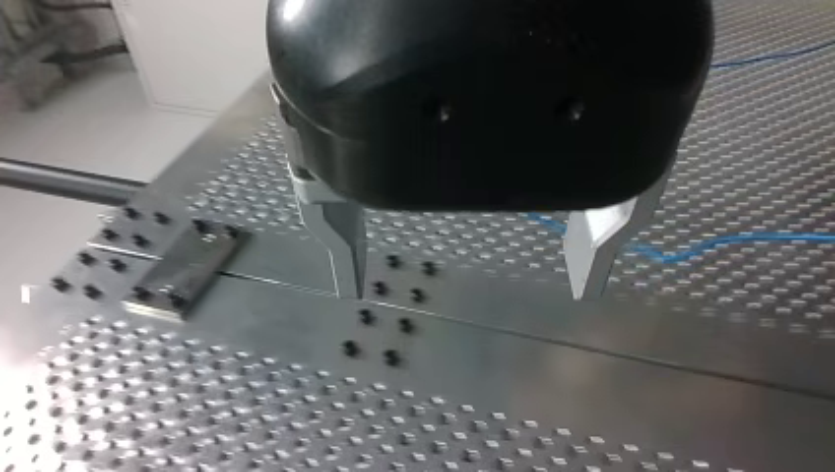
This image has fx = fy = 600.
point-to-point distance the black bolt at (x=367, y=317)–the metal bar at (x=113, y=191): 33.8 cm
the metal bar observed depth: 60.3 cm
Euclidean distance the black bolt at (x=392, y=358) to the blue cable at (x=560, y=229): 19.0 cm
